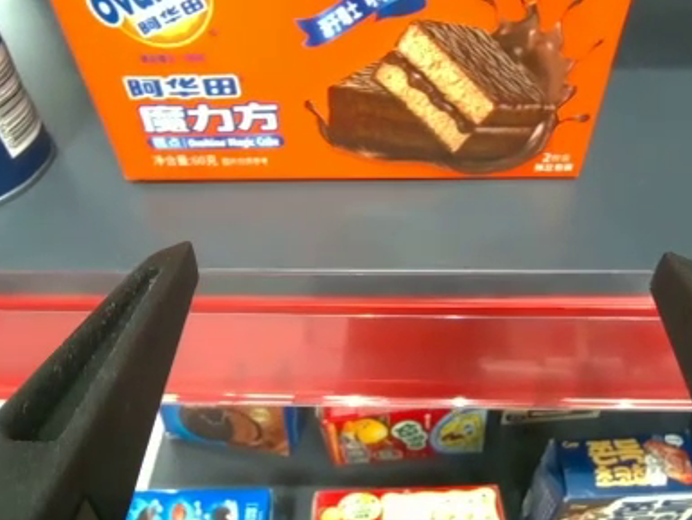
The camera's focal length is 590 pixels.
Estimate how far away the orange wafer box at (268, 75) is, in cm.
20.6
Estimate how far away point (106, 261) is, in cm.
20.0
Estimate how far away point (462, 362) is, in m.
0.199
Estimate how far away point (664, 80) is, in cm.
26.9
